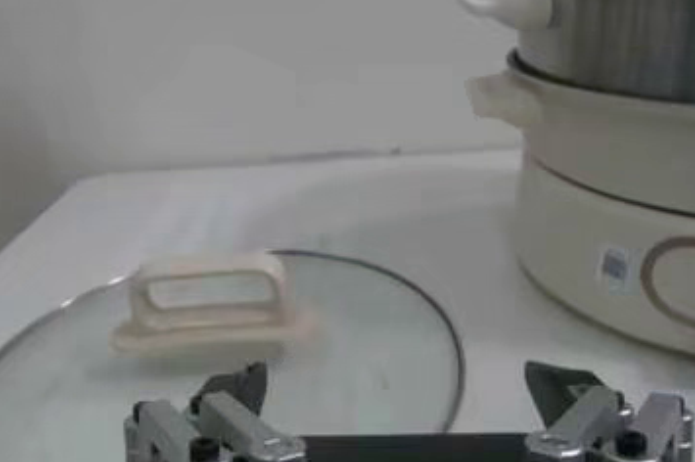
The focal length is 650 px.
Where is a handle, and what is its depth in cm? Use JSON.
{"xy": [517, 2], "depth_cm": 36.9}
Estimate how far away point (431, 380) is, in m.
0.36
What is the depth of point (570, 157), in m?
0.38
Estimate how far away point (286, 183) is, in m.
0.67
